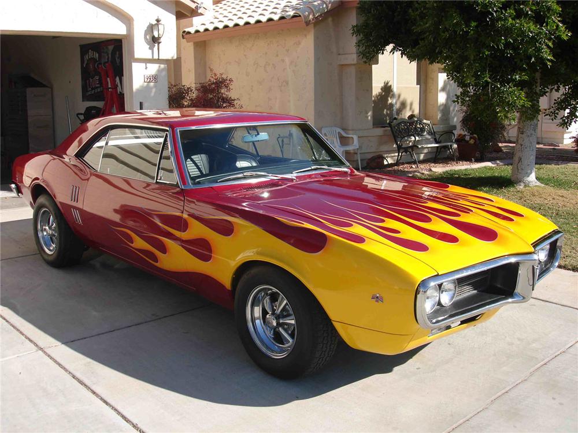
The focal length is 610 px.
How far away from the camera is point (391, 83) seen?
1380 cm

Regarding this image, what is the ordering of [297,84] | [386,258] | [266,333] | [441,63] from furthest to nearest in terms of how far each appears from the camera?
[297,84] > [441,63] > [266,333] > [386,258]

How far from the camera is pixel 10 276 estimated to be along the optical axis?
18.8 ft

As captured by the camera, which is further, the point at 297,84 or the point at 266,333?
the point at 297,84

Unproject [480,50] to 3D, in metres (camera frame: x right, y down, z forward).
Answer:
(2.61, -2.26, 8.27)

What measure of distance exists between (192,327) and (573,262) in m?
3.91

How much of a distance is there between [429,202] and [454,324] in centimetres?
108

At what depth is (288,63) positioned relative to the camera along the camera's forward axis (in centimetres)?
1220

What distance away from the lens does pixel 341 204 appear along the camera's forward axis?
4070 millimetres

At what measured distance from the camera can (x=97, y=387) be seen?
369 centimetres

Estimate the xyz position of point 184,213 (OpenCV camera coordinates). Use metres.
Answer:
(-0.73, -0.02, 4.25)

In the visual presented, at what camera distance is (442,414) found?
11.3 ft

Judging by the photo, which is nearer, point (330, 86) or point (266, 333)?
point (266, 333)

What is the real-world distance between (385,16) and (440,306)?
7.90 meters

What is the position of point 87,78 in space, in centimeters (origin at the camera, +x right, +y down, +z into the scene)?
(-428, -294, 1291)

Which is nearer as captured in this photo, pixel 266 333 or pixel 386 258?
pixel 386 258

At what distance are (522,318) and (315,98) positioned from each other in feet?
25.6

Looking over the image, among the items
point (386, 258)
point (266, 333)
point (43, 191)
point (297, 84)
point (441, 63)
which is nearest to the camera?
point (386, 258)

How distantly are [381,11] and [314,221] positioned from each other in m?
7.56

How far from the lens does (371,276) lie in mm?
3256

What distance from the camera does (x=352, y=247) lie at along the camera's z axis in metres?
3.35

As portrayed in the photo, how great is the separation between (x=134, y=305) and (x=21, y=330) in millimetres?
900

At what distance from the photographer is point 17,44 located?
14.9m
